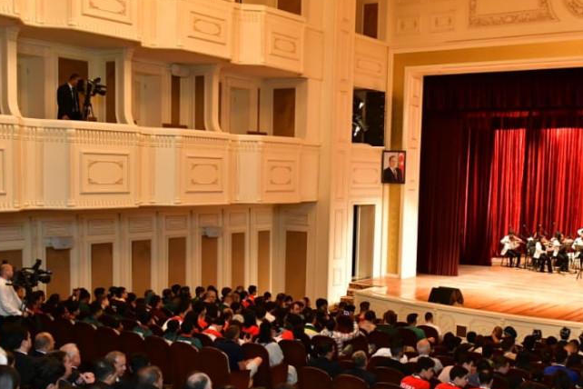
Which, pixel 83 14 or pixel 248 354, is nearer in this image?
pixel 248 354

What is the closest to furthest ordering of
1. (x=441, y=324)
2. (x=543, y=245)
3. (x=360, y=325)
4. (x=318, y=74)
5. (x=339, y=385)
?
(x=339, y=385) < (x=360, y=325) < (x=441, y=324) < (x=318, y=74) < (x=543, y=245)

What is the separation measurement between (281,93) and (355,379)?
1165 cm

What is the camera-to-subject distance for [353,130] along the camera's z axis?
18.2 meters

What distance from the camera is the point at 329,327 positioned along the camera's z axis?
34.3 ft

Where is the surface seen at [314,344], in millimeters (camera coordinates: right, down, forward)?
(271, 1754, 8916)

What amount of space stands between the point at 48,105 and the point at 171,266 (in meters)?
4.09

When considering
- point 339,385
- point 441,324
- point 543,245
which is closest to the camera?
point 339,385

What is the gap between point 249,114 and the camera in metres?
17.7

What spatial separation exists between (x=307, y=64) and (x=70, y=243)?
21.5ft

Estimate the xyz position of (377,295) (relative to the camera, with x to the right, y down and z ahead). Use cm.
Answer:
(183, 216, 1632)

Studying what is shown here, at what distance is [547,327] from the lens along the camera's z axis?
529 inches

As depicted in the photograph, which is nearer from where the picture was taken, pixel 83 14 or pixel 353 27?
pixel 83 14

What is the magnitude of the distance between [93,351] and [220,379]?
178 cm

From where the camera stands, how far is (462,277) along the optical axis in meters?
19.5

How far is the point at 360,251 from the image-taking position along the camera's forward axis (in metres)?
19.0

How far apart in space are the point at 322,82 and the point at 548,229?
938 centimetres

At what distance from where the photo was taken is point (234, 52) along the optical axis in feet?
51.6

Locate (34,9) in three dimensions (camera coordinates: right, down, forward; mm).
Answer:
(-4003, -2871, 12490)

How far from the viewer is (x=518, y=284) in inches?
716

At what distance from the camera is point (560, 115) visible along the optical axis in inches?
754

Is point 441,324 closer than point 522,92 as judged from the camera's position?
Yes

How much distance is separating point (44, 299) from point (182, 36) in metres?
5.28
